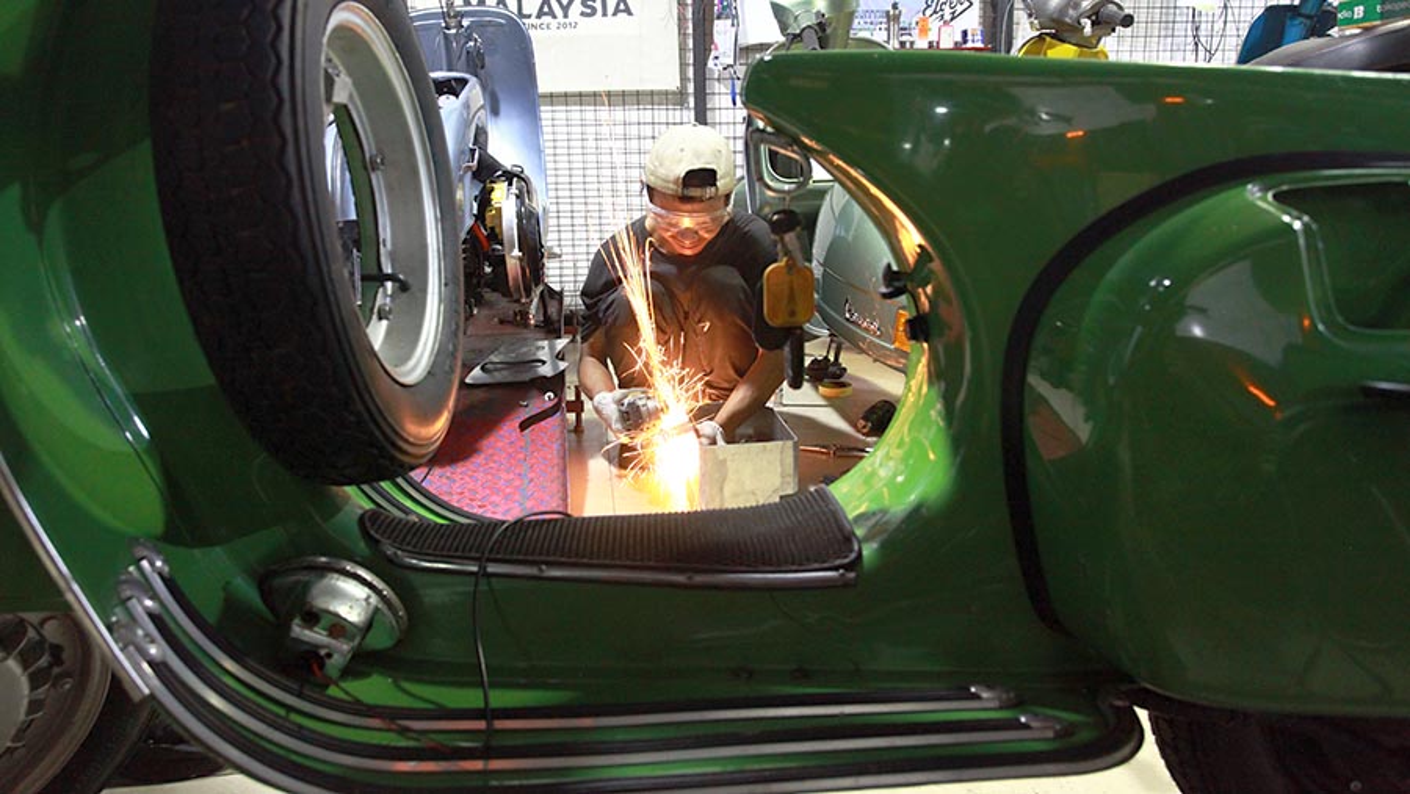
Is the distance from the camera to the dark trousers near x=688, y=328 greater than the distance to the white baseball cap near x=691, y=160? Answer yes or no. yes
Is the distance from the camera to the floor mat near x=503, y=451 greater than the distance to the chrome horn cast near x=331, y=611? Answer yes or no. yes
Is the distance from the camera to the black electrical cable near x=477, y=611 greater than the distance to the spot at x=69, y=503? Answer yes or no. yes
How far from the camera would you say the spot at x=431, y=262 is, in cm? Maybe 150.9 centimetres.
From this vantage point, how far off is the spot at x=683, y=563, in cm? Its depth is about 130.0 centimetres.
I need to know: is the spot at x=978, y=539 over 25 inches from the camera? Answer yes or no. yes
